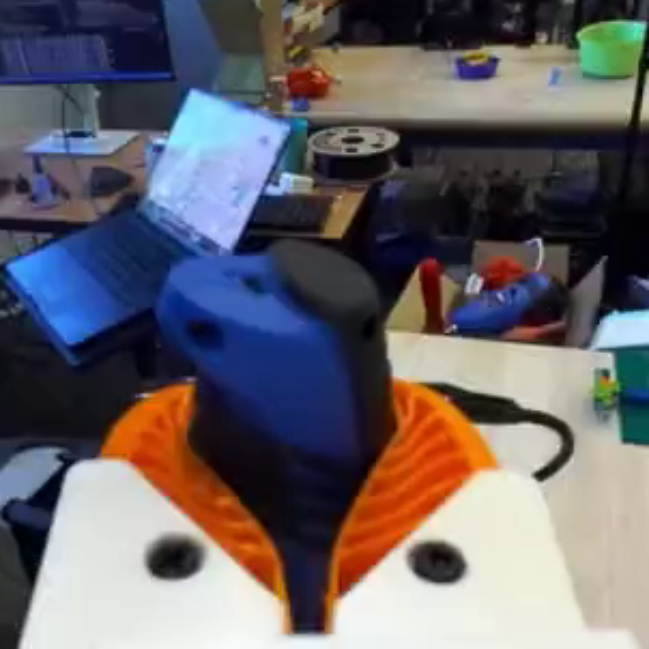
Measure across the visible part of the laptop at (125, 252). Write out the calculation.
Real size ≈ 42.3 cm
Opposite edges: (43, 330), (270, 117)
Size in the image = √((270 - 43)² + (330 - 117)²) = 311 px
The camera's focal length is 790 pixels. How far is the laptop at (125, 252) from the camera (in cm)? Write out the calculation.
Depth = focal length × real size / size in the image = 790 × 42.3 / 311 = 107.5 cm
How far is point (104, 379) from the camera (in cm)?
241.9
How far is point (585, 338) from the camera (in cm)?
100.3
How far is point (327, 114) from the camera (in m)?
2.059
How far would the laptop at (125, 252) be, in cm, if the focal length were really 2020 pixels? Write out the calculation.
Depth = focal length × real size / size in the image = 2020 × 42.3 / 311 = 274.7 cm
